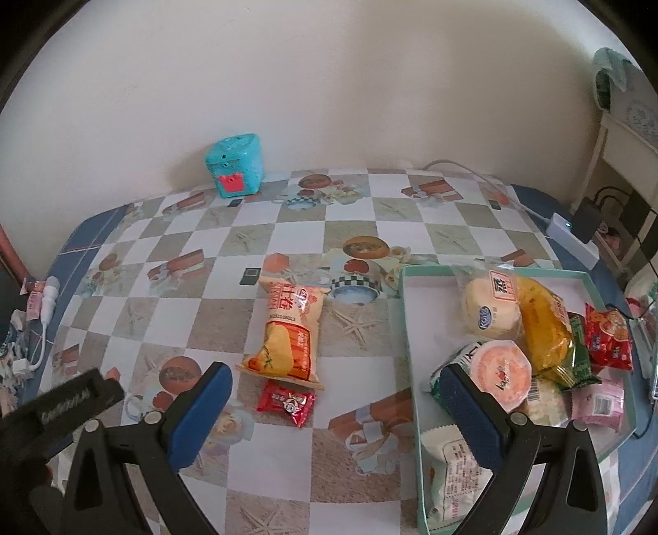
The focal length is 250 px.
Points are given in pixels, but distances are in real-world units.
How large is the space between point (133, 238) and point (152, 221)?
4.8 centimetres

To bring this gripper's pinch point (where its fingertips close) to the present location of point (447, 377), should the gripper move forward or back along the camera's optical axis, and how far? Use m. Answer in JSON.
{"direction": "back", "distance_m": 0.034}

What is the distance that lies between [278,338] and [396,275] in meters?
0.143

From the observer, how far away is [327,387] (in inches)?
7.57

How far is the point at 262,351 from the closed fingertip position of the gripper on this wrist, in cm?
6.9

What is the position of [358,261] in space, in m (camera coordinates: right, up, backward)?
(0.028, 0.031, -0.273)

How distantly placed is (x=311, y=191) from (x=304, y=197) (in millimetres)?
21

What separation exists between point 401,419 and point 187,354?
0.664 feet

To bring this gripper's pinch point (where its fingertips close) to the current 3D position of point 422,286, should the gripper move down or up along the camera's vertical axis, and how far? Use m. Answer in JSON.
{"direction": "up", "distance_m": 0.040}

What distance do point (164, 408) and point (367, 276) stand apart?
24.2 cm

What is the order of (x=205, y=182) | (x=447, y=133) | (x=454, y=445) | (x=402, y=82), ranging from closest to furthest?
(x=454, y=445), (x=402, y=82), (x=447, y=133), (x=205, y=182)

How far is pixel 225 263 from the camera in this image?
0.922 feet

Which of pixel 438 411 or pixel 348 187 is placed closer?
pixel 438 411

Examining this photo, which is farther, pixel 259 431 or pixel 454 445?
pixel 259 431

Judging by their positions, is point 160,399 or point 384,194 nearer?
point 160,399

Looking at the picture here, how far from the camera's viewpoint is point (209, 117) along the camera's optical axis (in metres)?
0.321

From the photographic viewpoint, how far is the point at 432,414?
170 mm

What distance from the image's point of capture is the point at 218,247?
0.981 feet

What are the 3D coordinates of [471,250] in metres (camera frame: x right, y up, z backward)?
(0.172, 0.049, -0.279)

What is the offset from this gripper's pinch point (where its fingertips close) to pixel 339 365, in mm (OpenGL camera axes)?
(4, -26, -75)

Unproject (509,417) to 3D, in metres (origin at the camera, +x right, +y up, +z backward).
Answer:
(0.059, -0.043, -0.062)

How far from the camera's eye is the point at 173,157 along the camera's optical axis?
37.0 cm

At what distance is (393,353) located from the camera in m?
0.208

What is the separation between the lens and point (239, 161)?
1.043 ft

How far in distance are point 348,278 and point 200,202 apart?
310mm

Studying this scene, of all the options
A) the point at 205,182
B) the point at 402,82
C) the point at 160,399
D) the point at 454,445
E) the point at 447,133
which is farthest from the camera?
the point at 205,182

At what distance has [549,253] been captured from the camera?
0.273 meters
